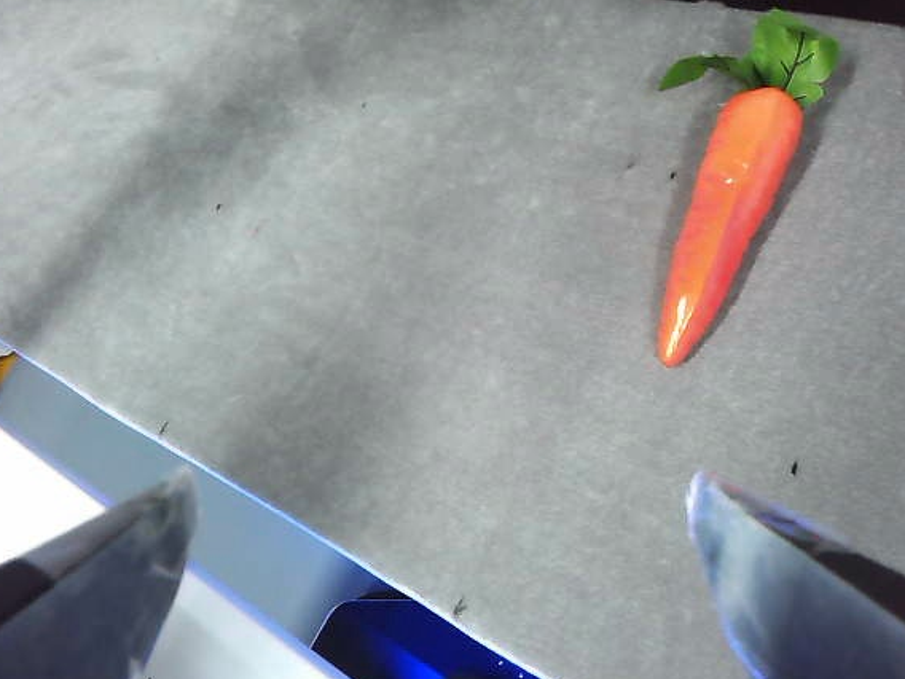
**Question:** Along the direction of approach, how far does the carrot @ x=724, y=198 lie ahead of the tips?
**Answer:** 0.226 m

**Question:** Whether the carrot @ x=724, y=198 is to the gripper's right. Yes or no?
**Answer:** yes

